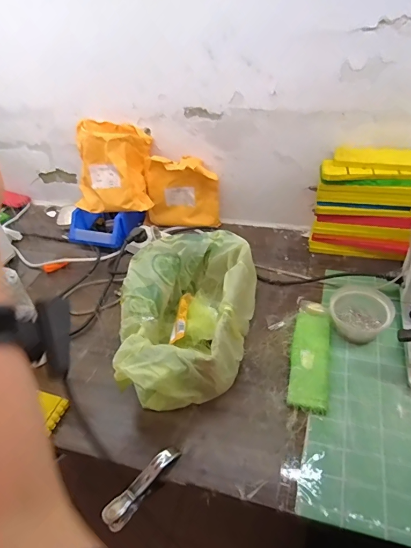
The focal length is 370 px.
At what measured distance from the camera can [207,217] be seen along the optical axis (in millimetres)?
885

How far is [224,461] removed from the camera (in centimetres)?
50.0

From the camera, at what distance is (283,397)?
0.55 metres

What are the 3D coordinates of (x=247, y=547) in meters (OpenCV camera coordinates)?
(0.099, 0.649, 0.889)

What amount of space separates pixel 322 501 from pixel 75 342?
0.45 meters

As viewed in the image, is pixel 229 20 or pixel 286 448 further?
pixel 229 20

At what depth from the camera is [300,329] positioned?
637mm

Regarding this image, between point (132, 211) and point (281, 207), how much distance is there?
1.092ft

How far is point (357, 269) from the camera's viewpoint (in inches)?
29.74

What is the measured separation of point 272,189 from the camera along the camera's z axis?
0.83m

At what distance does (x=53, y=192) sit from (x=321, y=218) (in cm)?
71.3

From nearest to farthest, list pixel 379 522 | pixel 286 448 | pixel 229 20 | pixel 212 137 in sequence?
pixel 379 522, pixel 286 448, pixel 229 20, pixel 212 137

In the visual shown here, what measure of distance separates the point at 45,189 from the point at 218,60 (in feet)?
1.95

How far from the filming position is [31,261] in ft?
2.82

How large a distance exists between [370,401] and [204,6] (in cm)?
70.2

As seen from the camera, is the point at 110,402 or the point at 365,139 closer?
the point at 110,402

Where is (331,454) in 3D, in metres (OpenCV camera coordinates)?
(0.166, 0.238, 0.493)

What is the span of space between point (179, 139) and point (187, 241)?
10.95 inches

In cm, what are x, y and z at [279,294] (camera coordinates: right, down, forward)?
(14.4, 3.9, 72.3)

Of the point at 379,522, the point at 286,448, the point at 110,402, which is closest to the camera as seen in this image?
the point at 379,522

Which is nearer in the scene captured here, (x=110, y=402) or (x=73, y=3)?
(x=110, y=402)

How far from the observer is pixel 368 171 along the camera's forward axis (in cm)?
67.3

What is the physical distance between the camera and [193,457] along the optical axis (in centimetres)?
50.7
